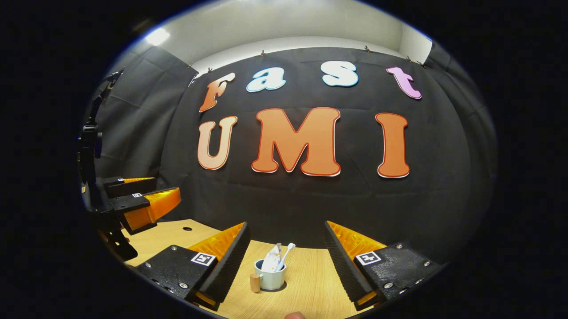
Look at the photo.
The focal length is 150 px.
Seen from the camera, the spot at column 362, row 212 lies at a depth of 18.3 inches.
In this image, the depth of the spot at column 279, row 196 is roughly 22.1 inches.
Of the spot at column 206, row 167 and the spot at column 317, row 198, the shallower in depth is the spot at column 317, row 198.
